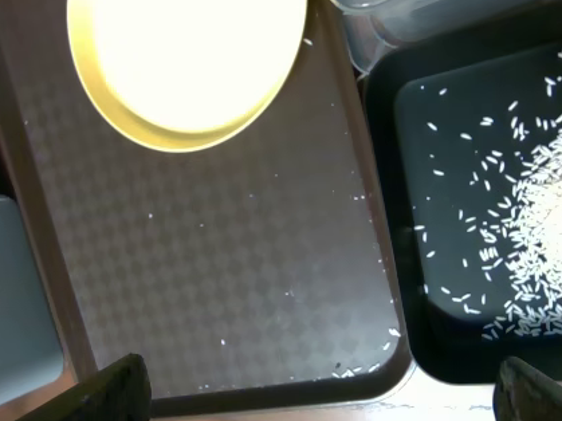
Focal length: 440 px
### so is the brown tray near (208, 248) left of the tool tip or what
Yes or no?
yes

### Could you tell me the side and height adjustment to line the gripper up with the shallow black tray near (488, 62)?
Roughly 0.097 m right and 0.058 m up.

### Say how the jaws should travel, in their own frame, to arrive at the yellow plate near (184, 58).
The fingertips need to go 0.096 m left, 0.058 m up and 0.260 m forward.

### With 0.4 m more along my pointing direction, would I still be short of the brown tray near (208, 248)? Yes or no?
no

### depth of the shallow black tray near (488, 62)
About 0.247 m.

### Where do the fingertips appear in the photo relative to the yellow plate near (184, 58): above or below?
The fingertips appear below the yellow plate near (184, 58) in the photo.

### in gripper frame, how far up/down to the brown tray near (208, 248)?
The up/down offset of the brown tray near (208, 248) from the tool axis, in the tool frame, is 0.074 m down.

